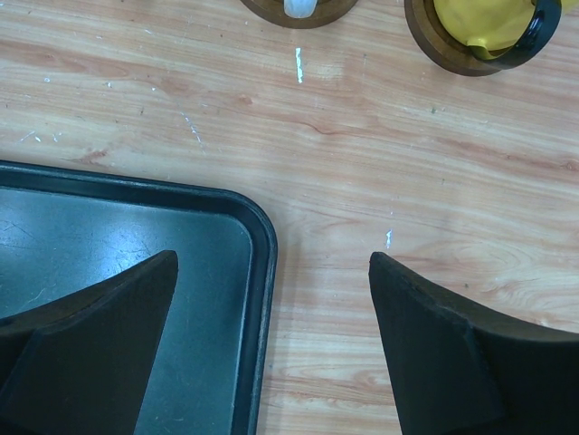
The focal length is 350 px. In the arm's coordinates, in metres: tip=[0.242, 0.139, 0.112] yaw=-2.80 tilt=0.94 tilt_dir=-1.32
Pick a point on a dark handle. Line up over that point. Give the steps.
Dark handle: at (541, 27)
Spot straight below the gripper: (261, 253)
Offset right in the image ≈ 0.144 m
Offset up in the image ≈ 0.122 m
Image right, in the arm's axes = (cos(yaw), sin(yaw)) = (cos(-2.80), sin(-2.80)) = (-0.942, -0.335)
Image up, in the arm's axes = (-sin(yaw), cos(yaw)) = (0.335, -0.942)
Move = offset right × image right + offset up × image up = 0.144 × (-0.942, -0.335) + 0.122 × (0.335, -0.942) = (-0.095, -0.163) m
Target = tip + move = (0.242, 0.139) + (-0.095, -0.163) = (0.147, -0.024) m
Length of the move = √((-0.095)² + (-0.163)²) = 0.189 m
Lined up before the move (within 0.02 m)? 0.189 ≥ 0.02, so no
